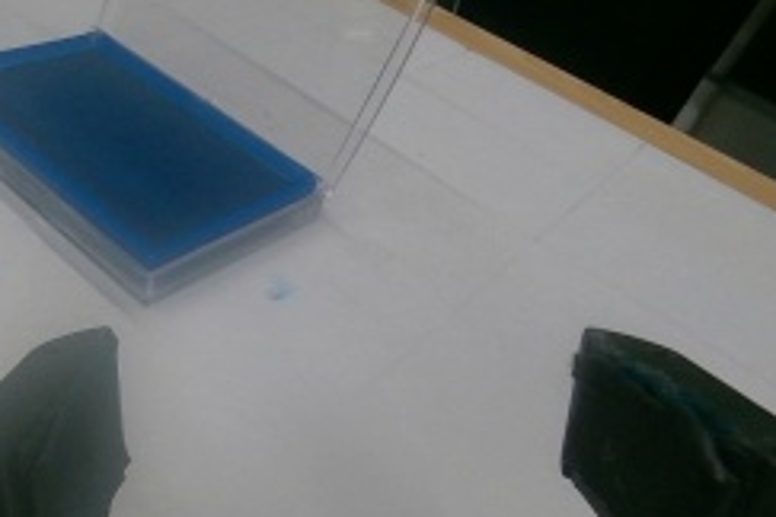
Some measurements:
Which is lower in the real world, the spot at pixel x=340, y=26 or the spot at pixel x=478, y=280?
The spot at pixel x=478, y=280 is lower.
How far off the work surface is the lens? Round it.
The camera is at 16 cm.
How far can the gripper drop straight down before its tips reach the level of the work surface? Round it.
I'd estimate 7 cm.
